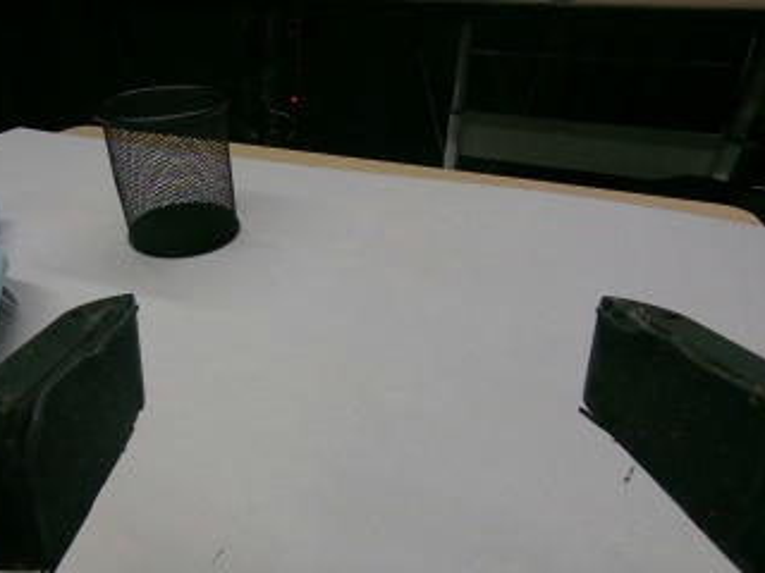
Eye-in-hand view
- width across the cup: 7.7 centimeters
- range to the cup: 31.1 centimeters
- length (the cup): 12.4 centimeters
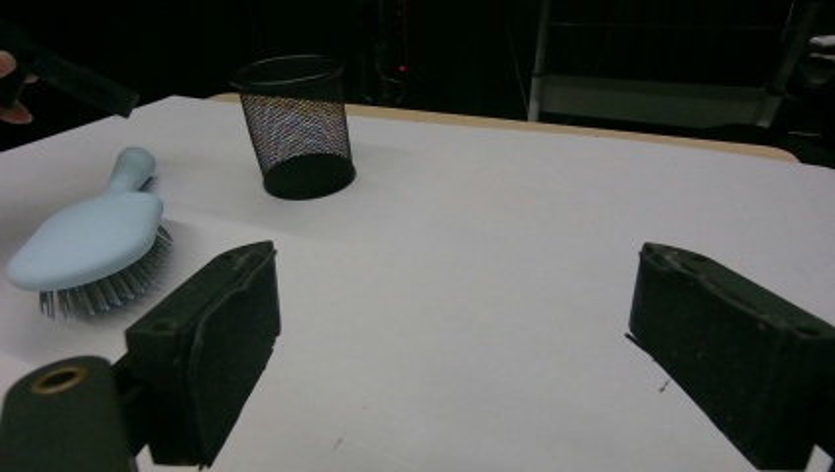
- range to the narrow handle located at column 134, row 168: 38.6 centimeters
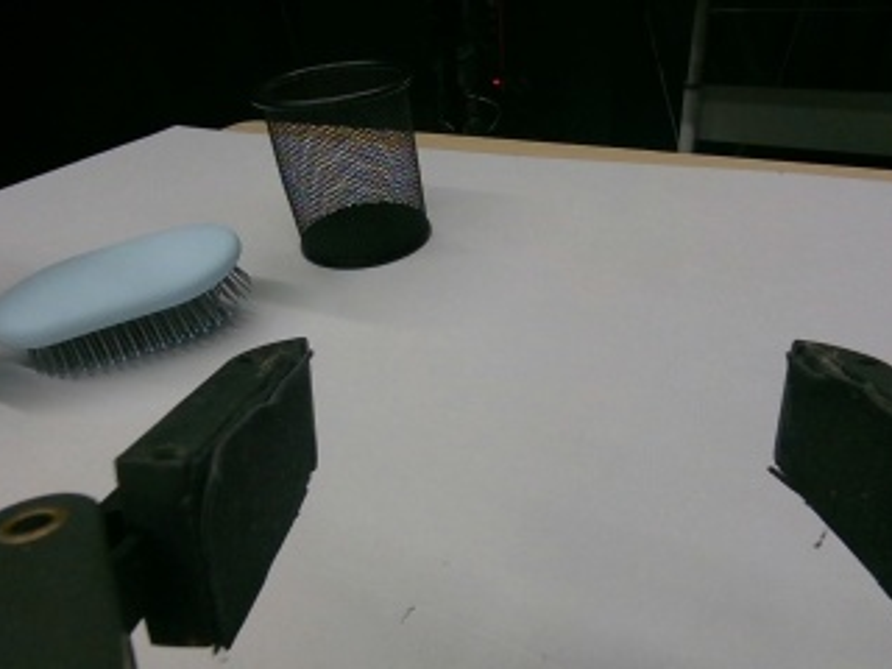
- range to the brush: 27.4 centimeters
